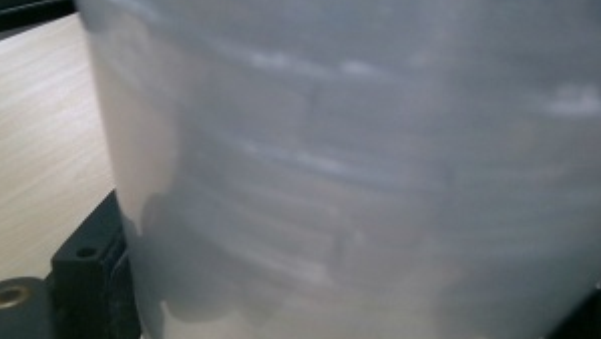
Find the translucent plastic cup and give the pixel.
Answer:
(392, 167)

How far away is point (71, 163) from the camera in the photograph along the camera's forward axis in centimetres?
25.1

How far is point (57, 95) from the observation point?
29.2 cm

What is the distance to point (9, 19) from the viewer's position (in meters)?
0.833

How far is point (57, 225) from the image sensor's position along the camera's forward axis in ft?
0.724

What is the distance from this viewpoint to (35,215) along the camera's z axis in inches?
8.80

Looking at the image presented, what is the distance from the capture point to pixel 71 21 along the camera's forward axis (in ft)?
1.182

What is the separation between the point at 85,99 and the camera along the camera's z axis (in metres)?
0.293

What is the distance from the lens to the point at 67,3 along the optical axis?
2.933 ft
